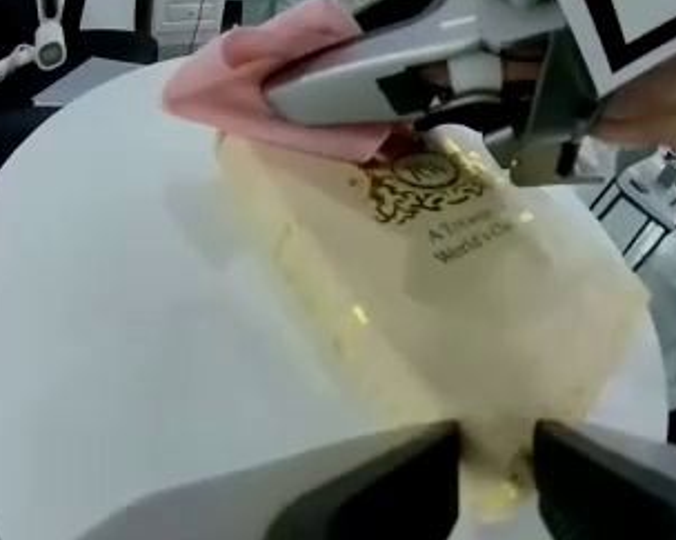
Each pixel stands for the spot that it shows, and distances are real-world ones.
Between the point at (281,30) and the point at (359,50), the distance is 38 mm.
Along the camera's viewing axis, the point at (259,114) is 169 mm out.
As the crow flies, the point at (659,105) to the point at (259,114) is 190 mm.
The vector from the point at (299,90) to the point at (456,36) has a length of 72 mm.
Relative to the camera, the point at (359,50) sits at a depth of 131 mm.
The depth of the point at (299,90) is 146 mm.
